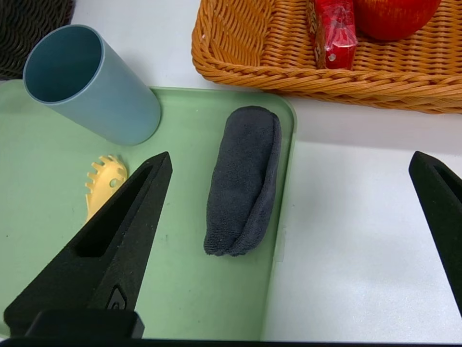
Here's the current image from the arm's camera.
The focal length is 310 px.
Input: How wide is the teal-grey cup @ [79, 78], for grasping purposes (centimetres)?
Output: 6.5 centimeters wide.
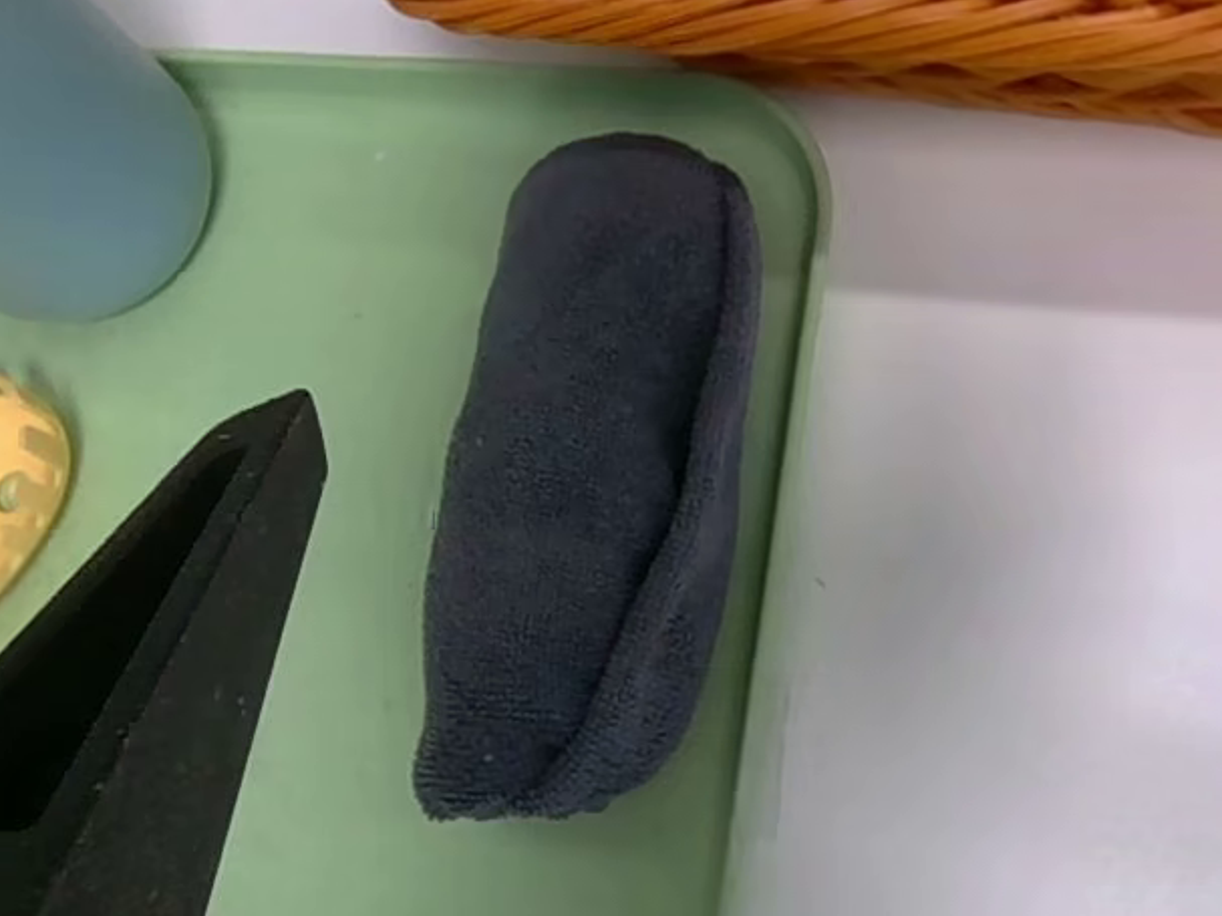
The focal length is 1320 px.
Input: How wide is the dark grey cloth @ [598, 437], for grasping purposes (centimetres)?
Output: 5.3 centimeters wide.
